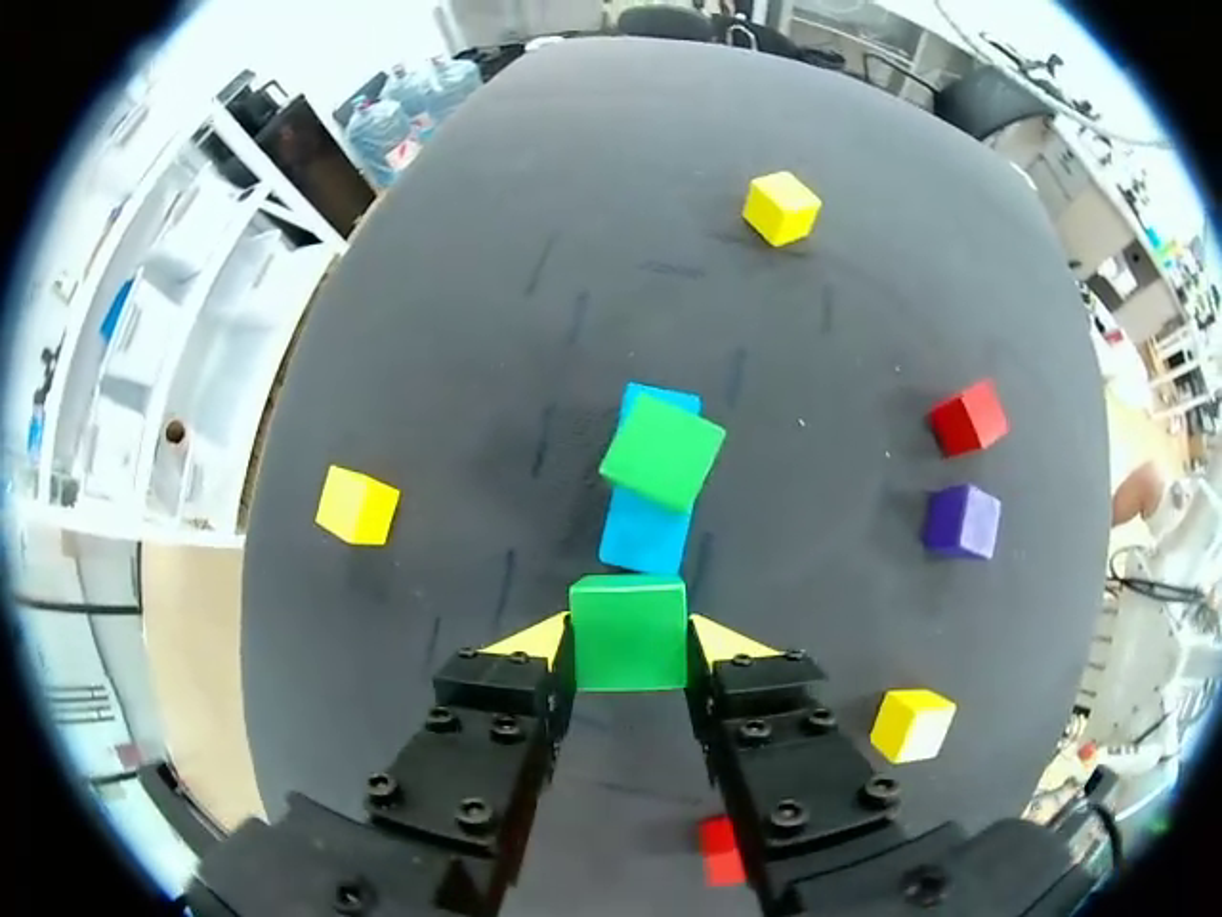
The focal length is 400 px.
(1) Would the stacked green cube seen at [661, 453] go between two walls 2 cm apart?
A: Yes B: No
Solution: B
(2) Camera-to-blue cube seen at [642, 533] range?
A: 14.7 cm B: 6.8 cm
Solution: A
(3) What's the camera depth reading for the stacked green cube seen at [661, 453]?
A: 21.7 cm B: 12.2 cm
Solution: B
